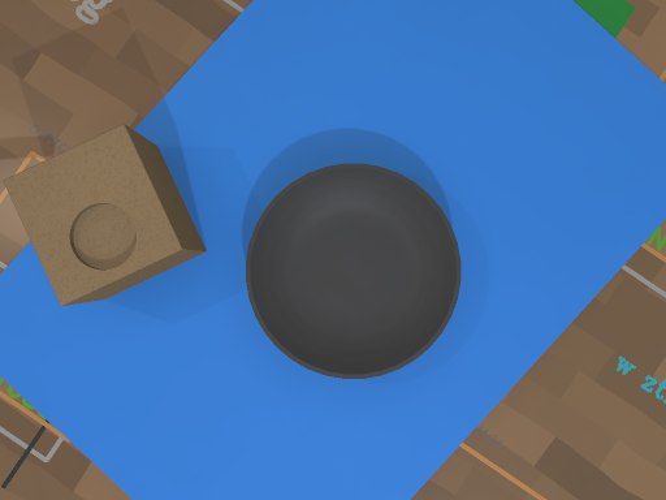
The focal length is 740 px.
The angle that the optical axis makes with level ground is 89 deg.
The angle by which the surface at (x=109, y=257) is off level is 0 deg.
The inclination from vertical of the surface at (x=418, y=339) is 42 deg.
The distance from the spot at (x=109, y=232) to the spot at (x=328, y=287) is 6 inches.
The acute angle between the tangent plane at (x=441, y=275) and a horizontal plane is 43 deg.
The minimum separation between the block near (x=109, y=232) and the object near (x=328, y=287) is 1 inch.
